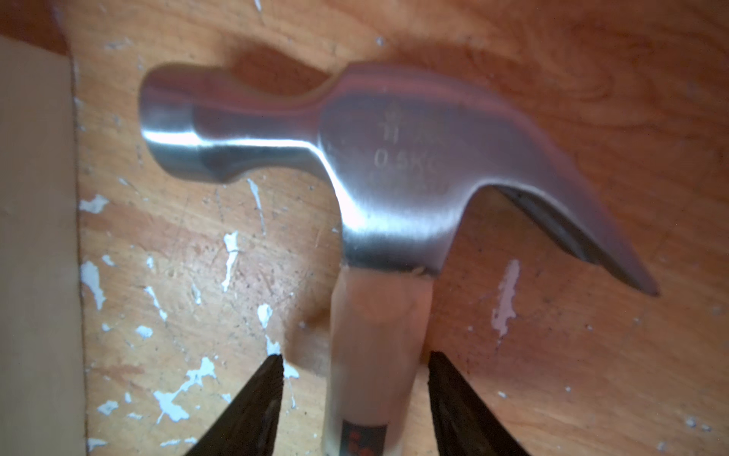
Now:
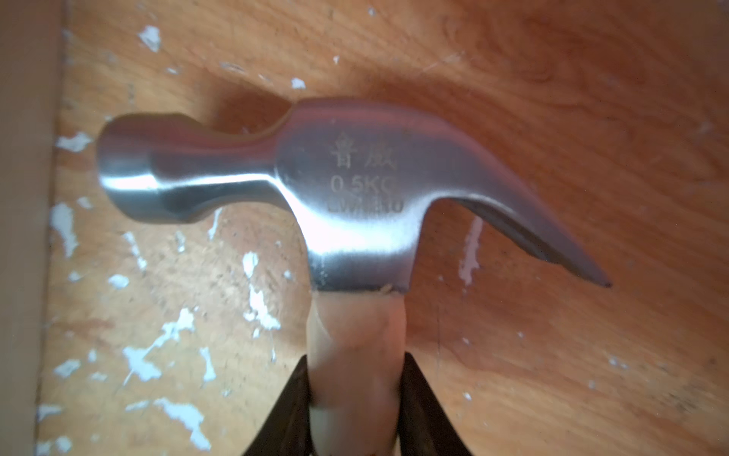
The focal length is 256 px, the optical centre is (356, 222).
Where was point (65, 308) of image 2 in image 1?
[100, 355]
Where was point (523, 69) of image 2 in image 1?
[570, 88]
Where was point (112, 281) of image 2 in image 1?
[138, 331]
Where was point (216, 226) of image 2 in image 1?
[229, 278]
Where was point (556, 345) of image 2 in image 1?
[613, 402]
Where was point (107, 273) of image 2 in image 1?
[133, 324]
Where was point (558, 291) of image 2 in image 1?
[616, 342]
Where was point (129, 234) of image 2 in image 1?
[149, 288]
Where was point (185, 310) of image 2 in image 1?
[206, 359]
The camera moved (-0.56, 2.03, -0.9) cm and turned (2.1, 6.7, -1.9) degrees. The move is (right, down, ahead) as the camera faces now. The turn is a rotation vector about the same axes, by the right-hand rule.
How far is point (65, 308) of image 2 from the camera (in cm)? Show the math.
In image 1: (100, 355)
Lens distortion: small, but non-square pixels can throw off triangulation
Estimated depth ~ 10.0 cm
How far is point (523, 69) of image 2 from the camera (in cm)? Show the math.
In image 1: (570, 88)
Lens distortion: small, but non-square pixels can throw off triangulation
Estimated depth ~ 9.7 cm
